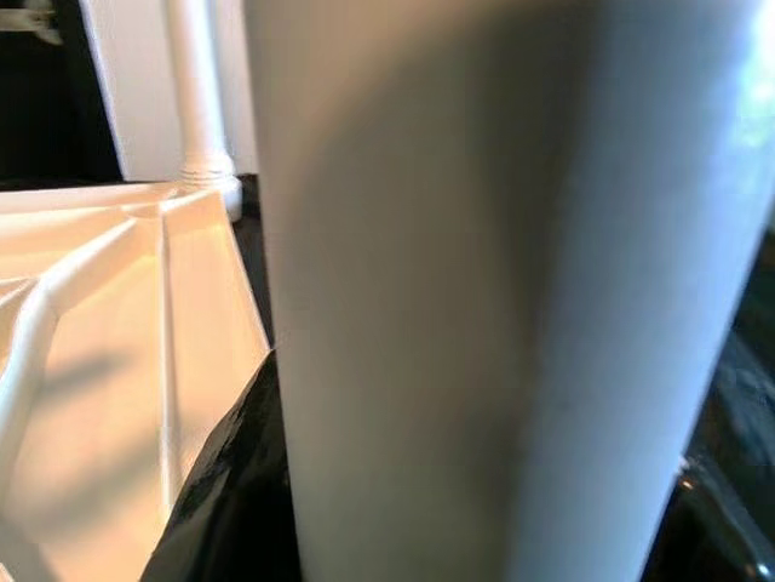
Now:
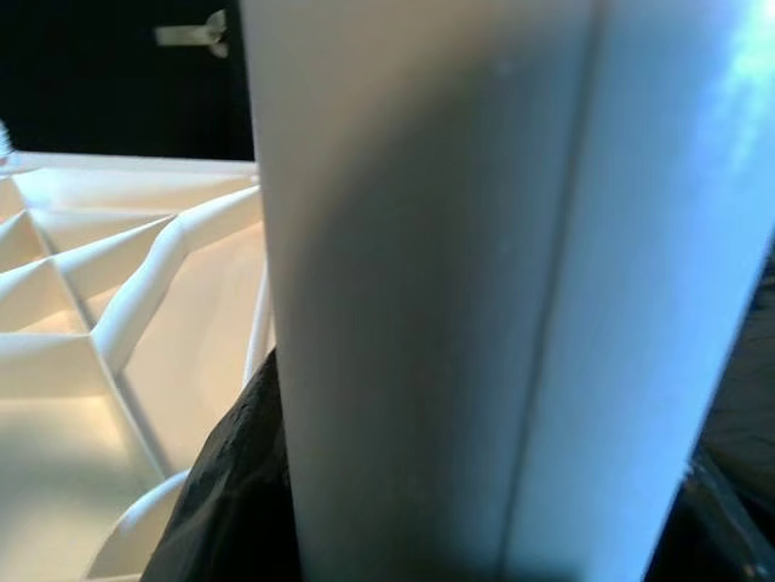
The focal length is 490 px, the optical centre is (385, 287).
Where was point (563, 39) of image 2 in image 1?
out of view
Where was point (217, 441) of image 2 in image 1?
on the gripper
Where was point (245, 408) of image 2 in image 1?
on the gripper
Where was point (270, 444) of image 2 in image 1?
on the gripper
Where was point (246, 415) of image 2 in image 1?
on the gripper
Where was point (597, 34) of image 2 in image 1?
out of view
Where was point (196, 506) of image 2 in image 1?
on the gripper
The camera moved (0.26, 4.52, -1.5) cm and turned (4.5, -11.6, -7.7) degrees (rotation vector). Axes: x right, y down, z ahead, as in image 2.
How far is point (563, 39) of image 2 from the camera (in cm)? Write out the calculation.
In image 1: out of view, so can't triangulate
Depth ≈ 4.1 cm
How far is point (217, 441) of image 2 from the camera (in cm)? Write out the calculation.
In image 1: it moves with the camera, so can't triangulate
Depth ≈ 6.6 cm
